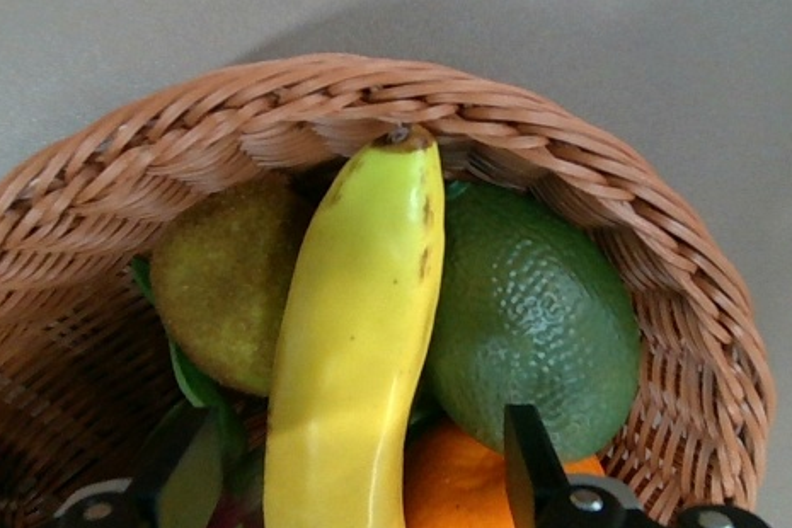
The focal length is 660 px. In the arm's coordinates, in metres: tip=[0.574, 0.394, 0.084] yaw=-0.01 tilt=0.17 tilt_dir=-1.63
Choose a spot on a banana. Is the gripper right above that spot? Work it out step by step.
Banana: at (348, 409)
Where the gripper would land: (361, 429)
Gap right in the picture ≈ -0.002 m
Gap up in the picture ≈ 0.010 m
Picture right, in the arm's axes = (cos(yaw), sin(yaw)) = (cos(-0.01), sin(-0.01)) = (1.000, -0.010)
Picture up, in the arm's axes = (-sin(yaw), cos(yaw)) = (0.010, 1.000)
Move = gap right · picture right + gap up · picture up = -0.002 · (1.000, -0.010) + 0.010 · (0.010, 1.000) = (-0.002, 0.010) m
Goal = tip + move = (0.574, 0.394) + (-0.002, 0.010) = (0.572, 0.404) m
Distance to move = √((-0.002)² + 0.010²) = 0.010 m
Lined up (within 0.02 m)? 0.010 < 0.02, so yes
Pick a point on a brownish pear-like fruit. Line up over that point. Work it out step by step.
Brownish pear-like fruit: at (232, 281)
Where the gripper would land: (361, 429)
Gap right in the picture ≈ -0.037 m
Gap up in the picture ≈ 0.027 m
Picture right, in the arm's axes = (cos(yaw), sin(yaw)) = (cos(-0.01), sin(-0.01)) = (1.000, -0.010)
Picture up, in the arm's axes = (-sin(yaw), cos(yaw)) = (0.010, 1.000)
Move = gap right · picture right + gap up · picture up = -0.037 · (1.000, -0.010) + 0.027 · (0.010, 1.000) = (-0.037, 0.027) m
Goal = tip + move = (0.574, 0.394) + (-0.037, 0.027) = (0.537, 0.421) m
Distance to move = √((-0.037)² + 0.027²) = 0.046 m
Lined up already (within 0.02 m)? 0.046 ≥ 0.02, so no
